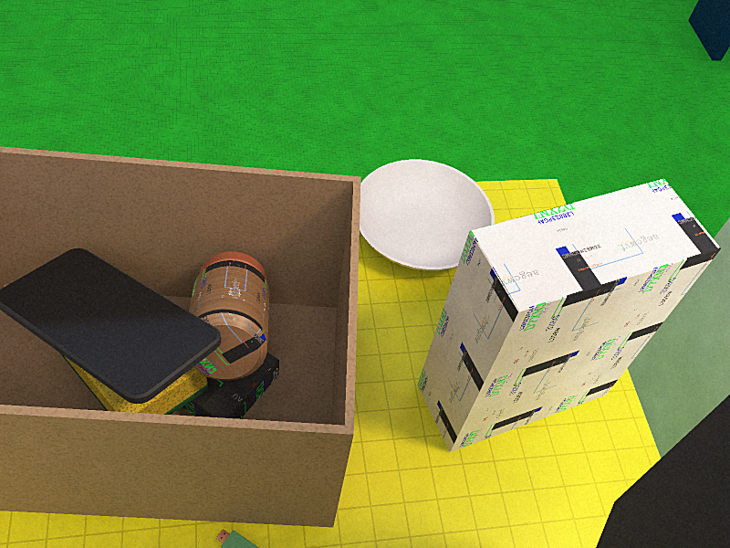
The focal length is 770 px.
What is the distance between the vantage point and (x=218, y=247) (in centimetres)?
61.8

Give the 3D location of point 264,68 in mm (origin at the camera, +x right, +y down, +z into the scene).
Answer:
(-288, -588, 2189)

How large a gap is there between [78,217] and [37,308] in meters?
0.09

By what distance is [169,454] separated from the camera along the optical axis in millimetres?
467

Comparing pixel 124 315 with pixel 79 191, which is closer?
pixel 124 315

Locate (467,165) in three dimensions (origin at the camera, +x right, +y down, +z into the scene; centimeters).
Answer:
(27.4, -28.9, 204.6)

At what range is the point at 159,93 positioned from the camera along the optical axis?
6.839 feet

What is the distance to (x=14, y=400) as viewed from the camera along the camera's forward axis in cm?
60.5

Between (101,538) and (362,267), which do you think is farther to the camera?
(362,267)

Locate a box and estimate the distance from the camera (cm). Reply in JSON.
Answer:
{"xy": [557, 308], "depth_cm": 46.9}

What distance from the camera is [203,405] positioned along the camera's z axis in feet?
1.93

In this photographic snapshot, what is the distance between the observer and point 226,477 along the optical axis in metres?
0.50

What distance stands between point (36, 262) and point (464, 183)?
40.0cm

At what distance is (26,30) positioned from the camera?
2178 mm

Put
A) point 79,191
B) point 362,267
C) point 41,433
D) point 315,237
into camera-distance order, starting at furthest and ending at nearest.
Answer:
point 362,267 → point 315,237 → point 79,191 → point 41,433

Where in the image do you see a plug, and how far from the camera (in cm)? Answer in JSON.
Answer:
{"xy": [234, 540], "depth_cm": 55.6}

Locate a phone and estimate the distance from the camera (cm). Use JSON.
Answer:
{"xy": [109, 323], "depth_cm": 52.1}

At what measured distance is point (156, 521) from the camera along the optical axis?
565 millimetres

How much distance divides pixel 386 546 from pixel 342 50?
1.91m

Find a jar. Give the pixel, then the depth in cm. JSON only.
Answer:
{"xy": [234, 313], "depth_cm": 53.5}

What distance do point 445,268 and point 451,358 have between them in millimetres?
141
